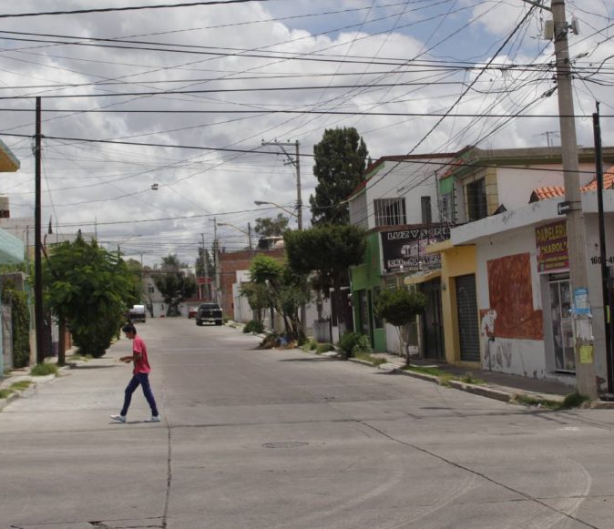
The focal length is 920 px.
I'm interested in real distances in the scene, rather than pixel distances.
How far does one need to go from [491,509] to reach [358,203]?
125 ft

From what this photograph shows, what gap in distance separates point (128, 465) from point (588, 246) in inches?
463

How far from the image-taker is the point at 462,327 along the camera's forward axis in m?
28.3

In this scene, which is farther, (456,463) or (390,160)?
(390,160)

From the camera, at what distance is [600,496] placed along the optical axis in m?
8.52

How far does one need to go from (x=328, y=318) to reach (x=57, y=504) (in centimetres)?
3996

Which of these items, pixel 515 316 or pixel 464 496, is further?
pixel 515 316

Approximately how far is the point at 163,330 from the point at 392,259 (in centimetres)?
3911

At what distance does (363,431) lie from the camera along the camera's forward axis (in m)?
14.3

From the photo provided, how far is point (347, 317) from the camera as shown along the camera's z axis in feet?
145

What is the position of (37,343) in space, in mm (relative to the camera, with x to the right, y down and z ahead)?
(-9171, 2700, 31292)

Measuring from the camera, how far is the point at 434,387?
22458 mm

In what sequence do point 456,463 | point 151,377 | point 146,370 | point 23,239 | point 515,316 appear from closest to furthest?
point 456,463
point 146,370
point 515,316
point 151,377
point 23,239

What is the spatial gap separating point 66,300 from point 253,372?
10.8 m

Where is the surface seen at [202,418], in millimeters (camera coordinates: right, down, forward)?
(-1907, 2816, 16788)

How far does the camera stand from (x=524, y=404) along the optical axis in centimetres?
1801

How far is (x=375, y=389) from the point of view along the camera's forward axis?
2211 centimetres

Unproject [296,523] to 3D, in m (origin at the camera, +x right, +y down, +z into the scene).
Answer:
(-0.09, 2.19, 7.76)

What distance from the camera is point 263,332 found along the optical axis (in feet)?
209

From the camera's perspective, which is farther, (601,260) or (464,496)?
(601,260)

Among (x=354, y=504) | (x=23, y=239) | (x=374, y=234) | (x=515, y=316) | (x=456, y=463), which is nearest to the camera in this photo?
(x=354, y=504)

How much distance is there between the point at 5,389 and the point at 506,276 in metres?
13.0

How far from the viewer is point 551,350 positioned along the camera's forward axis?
21619 mm
